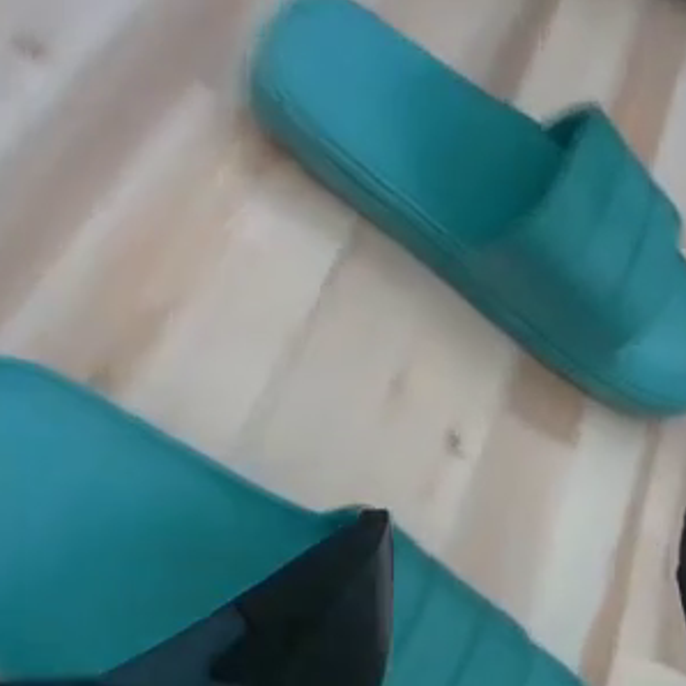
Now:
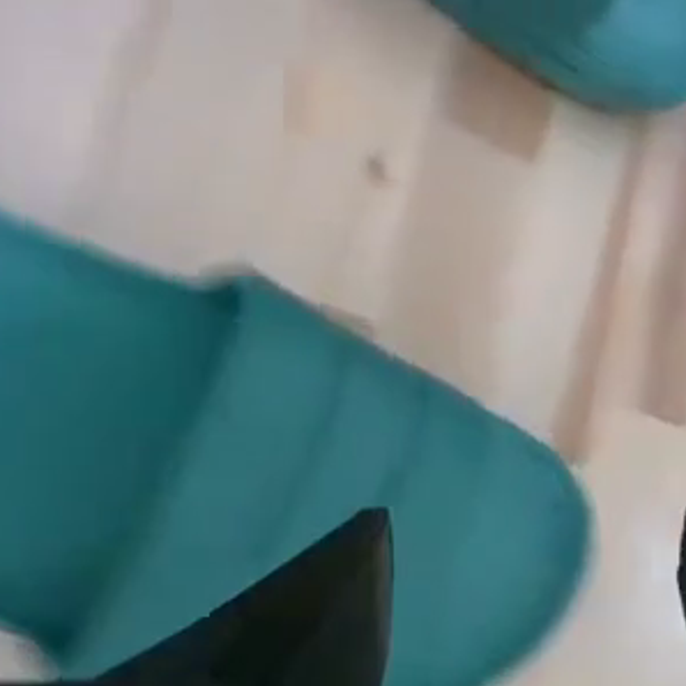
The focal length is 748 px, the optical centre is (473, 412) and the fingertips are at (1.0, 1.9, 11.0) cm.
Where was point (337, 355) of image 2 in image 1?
[424, 577]
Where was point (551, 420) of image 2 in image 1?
[580, 660]
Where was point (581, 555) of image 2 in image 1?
out of view
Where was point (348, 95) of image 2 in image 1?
[437, 385]
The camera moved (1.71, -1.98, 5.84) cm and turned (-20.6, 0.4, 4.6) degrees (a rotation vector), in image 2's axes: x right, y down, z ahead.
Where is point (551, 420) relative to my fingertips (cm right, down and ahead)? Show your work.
Match in image 1: (580, 660)
Lens distortion: small
Without the rotation = (580, 660) rotated by (20.6, -0.4, -4.6) degrees = (578, 374)
Shift in y = 374 − 420 = -46 px
Pixels from centre = 374 − 412 = -38 px
Depth = (focal length × move down − pixels from centre × move ahead) ÷ shift = (748 × (-1.98) − (-38) × 5.84) ÷ (-46) = (-1481.04 − (-221.92)) ÷ (-46) = -1259.12 ÷ (-46) = 27.4 cm
Right of the camera = (x − centre x) × depth ÷ focal length = (551 − 473) × 27.4 ÷ 748 = 2.9 cm
Down from the camera = (y − centre y) × depth ÷ focal length = (420 − 412) × 27.4 ÷ 748 = 0.3 cm
Offset = (right, down, depth) − fingertips = (2.9, 0.3, 27.4) − (1.0, 1.9, 11.0) = (1.9, -1.6, 16.4) cm
If I closed now, would that point be between the fingertips? no
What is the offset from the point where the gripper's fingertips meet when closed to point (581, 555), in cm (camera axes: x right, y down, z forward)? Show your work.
Match in image 1: out of view, so can't triangulate
Depth ≈ 23.5 cm
Right of the camera = (x − centre x) × depth ÷ focal length = (581 − 473) × 23.5 ÷ 748 = 3.4 cm
Down from the camera = (y − centre y) × depth ÷ focal length = (555 − 412) × 23.5 ÷ 748 = 4.5 cm
Offset = (right, down, depth) − fingertips = (3.4, 4.5, 23.5) − (1.0, 1.9, 11.0) = (2.4, 2.6, 12.5) cm
If I closed now, would that point be between the fingertips? no
